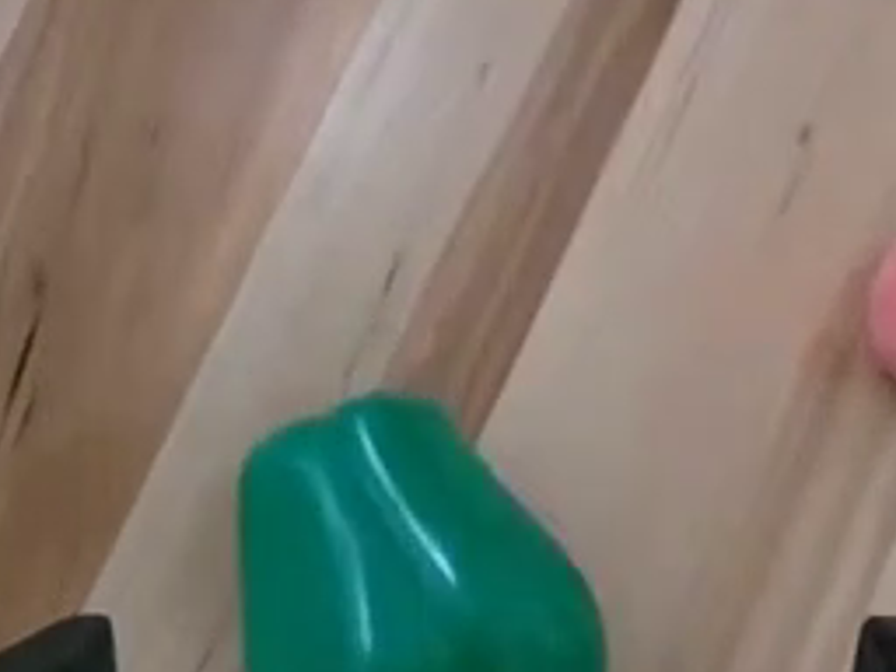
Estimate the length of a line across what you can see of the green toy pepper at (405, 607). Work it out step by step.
Real size ≈ 4.6 cm
Endpoints: (242, 613), (591, 601)
Size in pixels = √((591 − 242)² + (613 − 601)²) = 349 px
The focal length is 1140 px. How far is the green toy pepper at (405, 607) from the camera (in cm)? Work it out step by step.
Depth = focal length × real size / size in pixels = 1140 × 4.6 / 349 = 15.0 cm
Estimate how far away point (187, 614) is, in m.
0.171
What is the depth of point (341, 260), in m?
0.175
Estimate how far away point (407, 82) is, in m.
0.176
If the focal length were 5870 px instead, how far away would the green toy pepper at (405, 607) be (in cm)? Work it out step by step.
Depth = focal length × real size / size in pixels = 5870 × 4.6 / 349 = 77.4 cm
